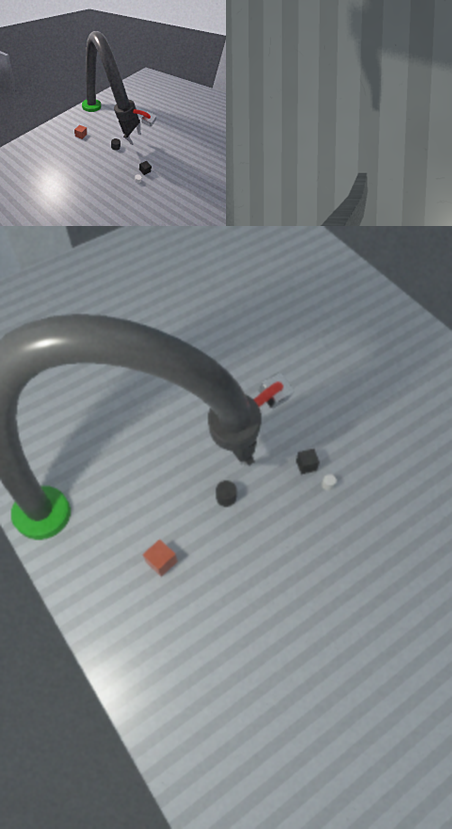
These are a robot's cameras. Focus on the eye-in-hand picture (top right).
What's the depth of the spot at pixel column 406, row 47 in this frame?
Answer:
14.0 centimetres
What's the depth of the spot at pixel column 387, row 58 in this frame?
Answer:
14.7 centimetres
What's the depth of the spot at pixel column 229, row 68 in this frame?
Answer:
21.5 centimetres
